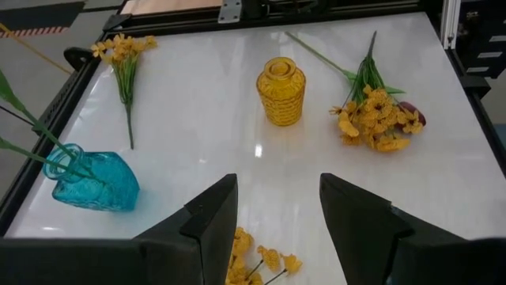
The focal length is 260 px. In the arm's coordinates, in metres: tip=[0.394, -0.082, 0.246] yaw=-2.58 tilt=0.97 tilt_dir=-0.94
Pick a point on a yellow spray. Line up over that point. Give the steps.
Yellow spray: pixel (270, 259)
Spot straight below the gripper: (286, 277)
Offset right in the image ~ -0.017 m
Offset up in the image ~ 0.016 m
Image right, in the arm's axes = (cos(yaw), sin(yaw)) = (cos(-2.58), sin(-2.58)) = (-0.846, -0.533)
Image up, in the arm's axes = (-sin(yaw), cos(yaw)) = (0.533, -0.846)
Move = offset right * image right + offset up * image up = -0.017 * (-0.846, -0.533) + 0.016 * (0.533, -0.846) = (0.023, -0.004) m
Goal = tip + move = (0.394, -0.082) + (0.023, -0.004) = (0.417, -0.086) m
Length of the move = sqrt(0.023**2 + (-0.004)**2) = 0.023 m
Already lined up (within 0.02 m)? 0.023 >= 0.02, so no
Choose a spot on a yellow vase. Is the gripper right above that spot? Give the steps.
Yellow vase: pixel (281, 90)
Spot straight below the gripper: (286, 277)
Offset right in the image ~ 0.012 m
Offset up in the image ~ 0.219 m
Image right, in the arm's axes = (cos(yaw), sin(yaw)) = (cos(-2.58), sin(-2.58)) = (-0.846, -0.533)
Image up, in the arm's axes = (-sin(yaw), cos(yaw)) = (0.533, -0.846)
Move = offset right * image right + offset up * image up = 0.012 * (-0.846, -0.533) + 0.219 * (0.533, -0.846) = (0.107, -0.192) m
Goal = tip + move = (0.394, -0.082) + (0.107, -0.192) = (0.501, -0.274) m
Length of the move = sqrt(0.107**2 + (-0.192)**2) = 0.220 m
Lined up (within 0.02 m)? 0.220 >= 0.02, so no
